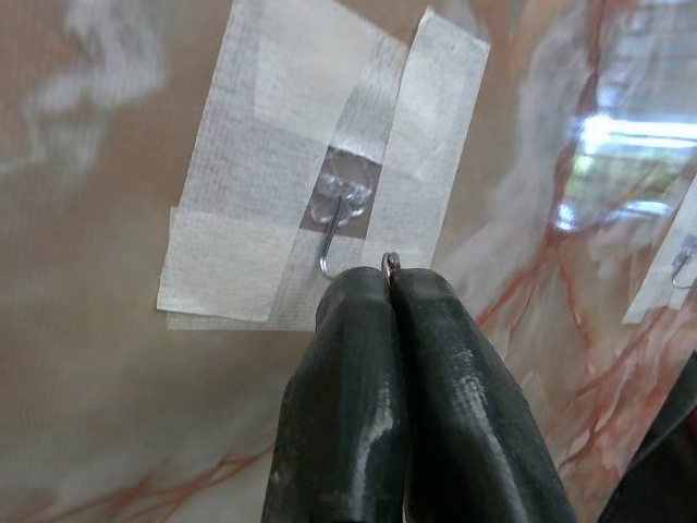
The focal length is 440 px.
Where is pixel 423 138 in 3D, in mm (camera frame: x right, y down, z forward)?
(24, -36, 134)

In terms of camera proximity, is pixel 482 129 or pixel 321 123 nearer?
pixel 321 123

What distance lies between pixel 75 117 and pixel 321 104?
0.054 meters

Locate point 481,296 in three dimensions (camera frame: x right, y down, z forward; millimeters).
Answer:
(58, 17, 188)

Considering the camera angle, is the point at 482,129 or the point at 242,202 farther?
the point at 482,129

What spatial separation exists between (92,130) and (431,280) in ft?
0.240

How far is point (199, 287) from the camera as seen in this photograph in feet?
0.366

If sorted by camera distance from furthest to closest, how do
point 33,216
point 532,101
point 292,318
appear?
point 532,101 → point 292,318 → point 33,216

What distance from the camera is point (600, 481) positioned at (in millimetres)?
399

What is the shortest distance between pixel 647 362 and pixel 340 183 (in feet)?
1.133

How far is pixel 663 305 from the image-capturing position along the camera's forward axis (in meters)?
0.318

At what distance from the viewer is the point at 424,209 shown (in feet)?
0.480

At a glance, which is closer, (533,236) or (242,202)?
(242,202)

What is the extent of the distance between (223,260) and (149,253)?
1.8 cm

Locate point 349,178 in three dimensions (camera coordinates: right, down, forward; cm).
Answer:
(0.1, -2.2, 12.5)

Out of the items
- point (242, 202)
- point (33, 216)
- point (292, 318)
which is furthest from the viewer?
point (292, 318)

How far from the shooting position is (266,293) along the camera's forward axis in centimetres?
12.3

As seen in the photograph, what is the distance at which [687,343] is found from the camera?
388 mm

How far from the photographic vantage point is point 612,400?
333 millimetres

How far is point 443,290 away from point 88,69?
0.257 feet

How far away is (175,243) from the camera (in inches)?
4.10

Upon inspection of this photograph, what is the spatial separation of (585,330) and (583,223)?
0.081 meters

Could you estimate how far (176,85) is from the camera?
0.092 metres
